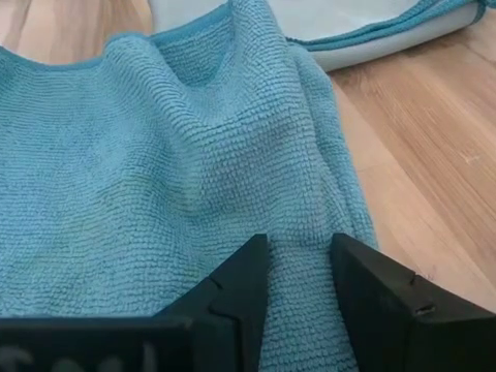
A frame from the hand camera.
If the end effector should aim straight at the teal towel at column 143, row 155, what in-plane move is needed?
=> Left by 6.0 cm, up by 2.1 cm.
What's the approach distance from the fingertips to the teal towel at column 143, row 155?
=> 3.2 cm.
